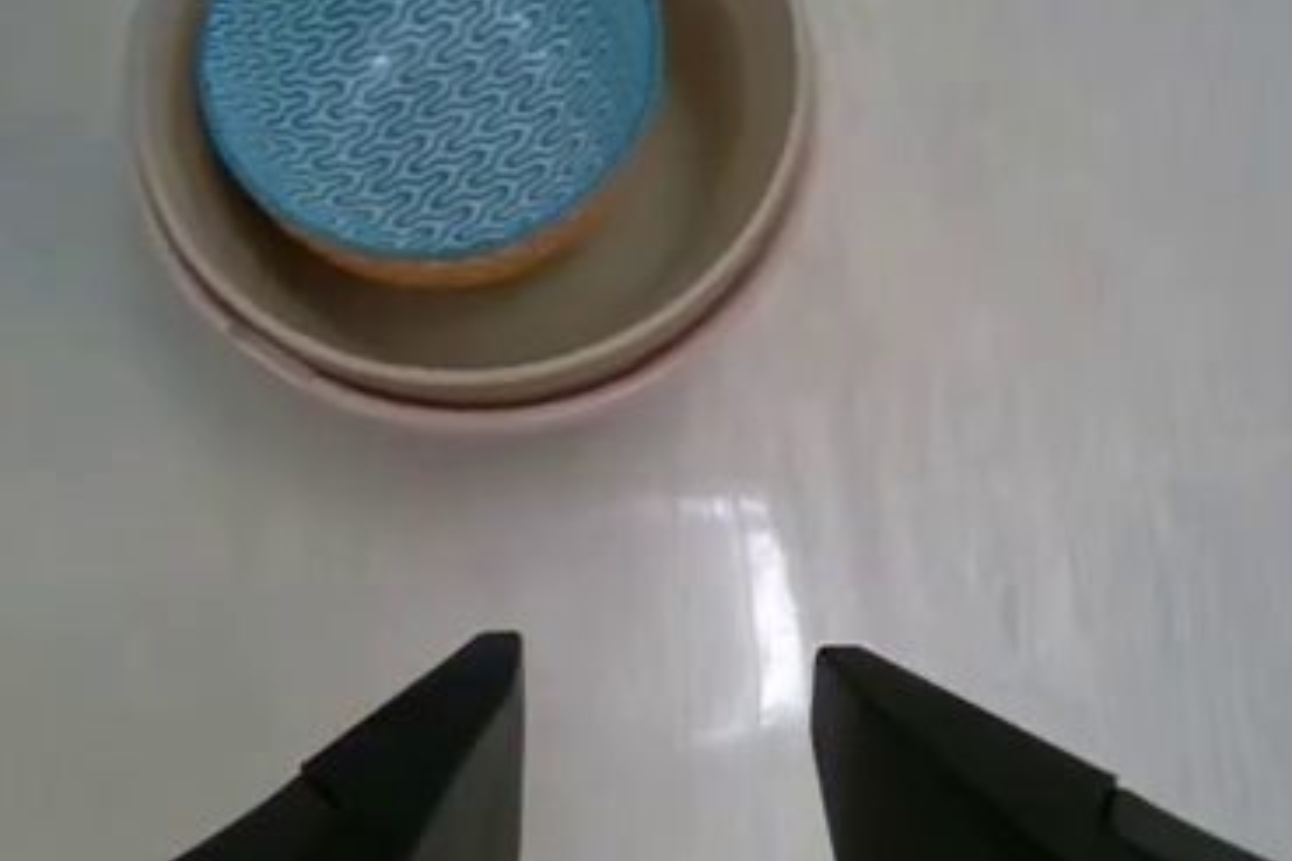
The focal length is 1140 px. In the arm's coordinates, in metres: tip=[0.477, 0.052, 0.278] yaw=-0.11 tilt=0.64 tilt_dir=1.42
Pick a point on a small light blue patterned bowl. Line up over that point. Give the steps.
Small light blue patterned bowl: pixel (432, 26)
Where the gripper would land: (576, 780)
Offset right in the image ≈ -0.044 m
Offset up in the image ≈ 0.196 m
Image right, in the arm's axes = (cos(yaw), sin(yaw)) = (cos(-0.11), sin(-0.11)) = (0.994, -0.110)
Image up, in the arm's axes = (-sin(yaw), cos(yaw)) = (0.110, 0.994)
Move = offset right × image right + offset up × image up = -0.044 × (0.994, -0.110) + 0.196 × (0.110, 0.994) = (-0.022, 0.200) m
New position = tip + move = (0.477, 0.052) + (-0.022, 0.200) = (0.455, 0.252) m
Length of the move = √((-0.022)² + 0.200²) = 0.201 m
Lined up before moving (within 0.02 m)? 0.201 ≥ 0.02, so no
